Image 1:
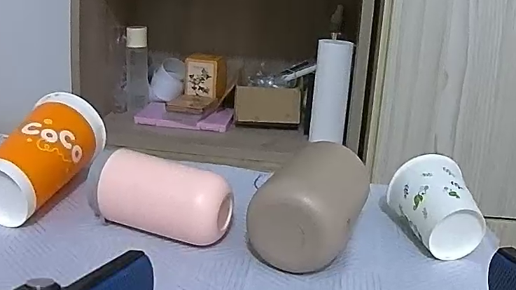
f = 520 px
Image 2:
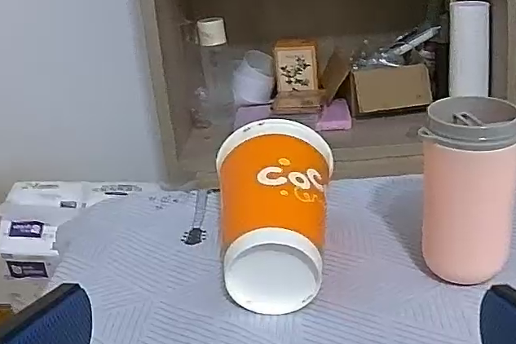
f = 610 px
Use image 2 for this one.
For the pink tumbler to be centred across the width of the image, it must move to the left.
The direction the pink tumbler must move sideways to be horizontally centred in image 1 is right.
